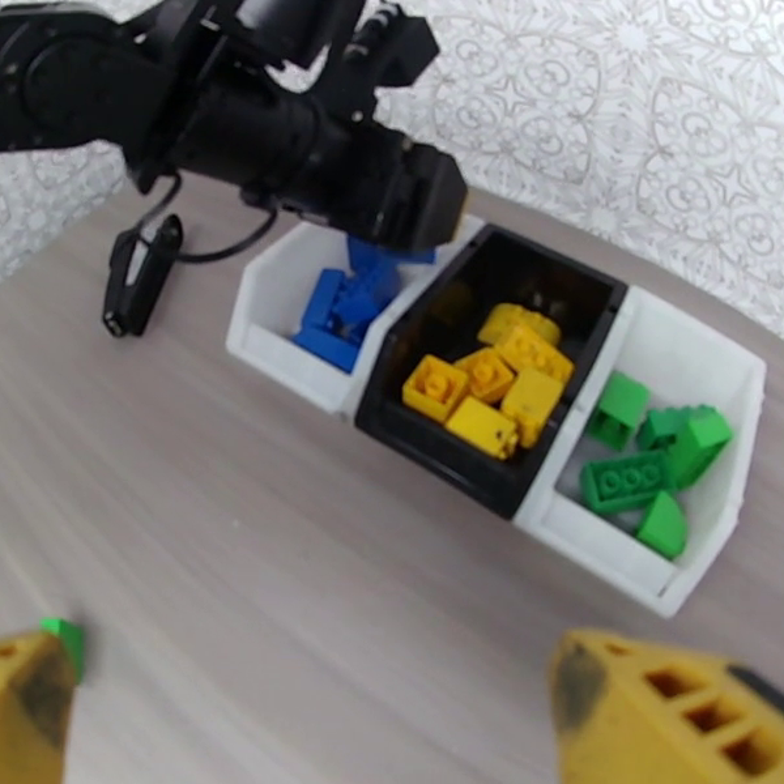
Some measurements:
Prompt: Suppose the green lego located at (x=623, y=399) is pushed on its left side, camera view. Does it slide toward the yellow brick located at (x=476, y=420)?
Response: no

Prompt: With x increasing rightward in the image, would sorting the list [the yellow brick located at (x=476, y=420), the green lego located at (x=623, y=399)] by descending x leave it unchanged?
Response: no

